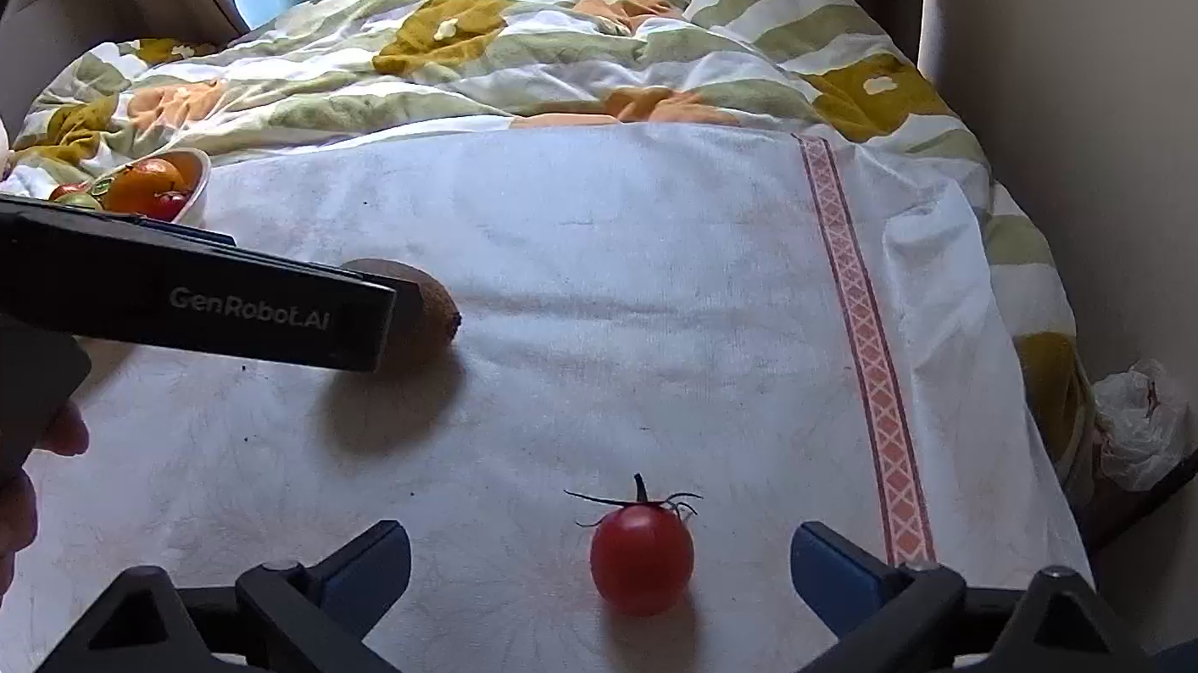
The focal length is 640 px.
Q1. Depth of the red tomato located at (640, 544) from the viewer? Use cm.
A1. 18.0 centimeters

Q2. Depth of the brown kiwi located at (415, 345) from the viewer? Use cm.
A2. 24.8 centimeters

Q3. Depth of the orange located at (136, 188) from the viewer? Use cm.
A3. 32.4 centimeters

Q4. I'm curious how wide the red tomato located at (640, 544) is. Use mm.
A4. 31 millimeters

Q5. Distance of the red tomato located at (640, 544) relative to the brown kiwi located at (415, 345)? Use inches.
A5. 4.9 inches

